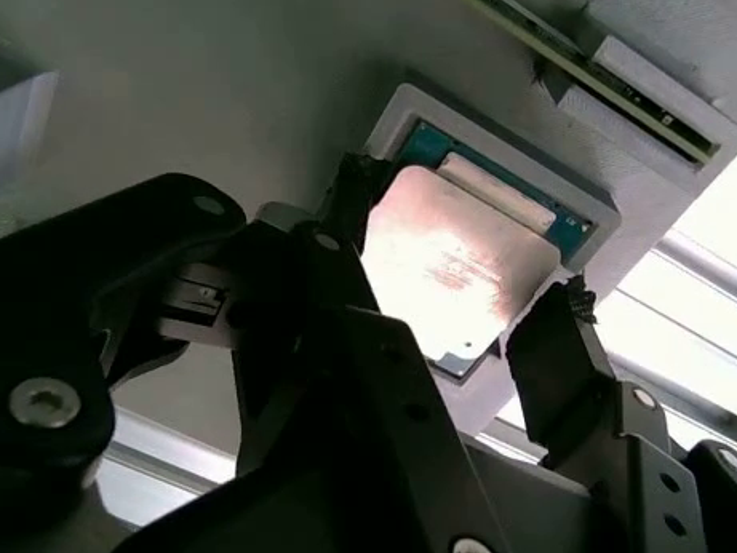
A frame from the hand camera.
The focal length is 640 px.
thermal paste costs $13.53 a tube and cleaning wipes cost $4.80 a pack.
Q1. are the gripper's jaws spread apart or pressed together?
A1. they're spread apart.

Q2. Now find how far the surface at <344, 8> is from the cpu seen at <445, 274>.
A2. Roughly 6.0 cm

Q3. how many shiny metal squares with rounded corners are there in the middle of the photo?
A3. there's just one.

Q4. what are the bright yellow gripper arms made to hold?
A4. the gripper arms aren't yellow, they're black, and i can't tell what they were made to hold.

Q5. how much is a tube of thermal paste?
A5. a tube of thermal paste is $13.53.

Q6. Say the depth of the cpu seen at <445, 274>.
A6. Roughly 14.5 cm

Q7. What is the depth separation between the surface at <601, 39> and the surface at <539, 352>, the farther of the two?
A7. Roughly 2.6 cm

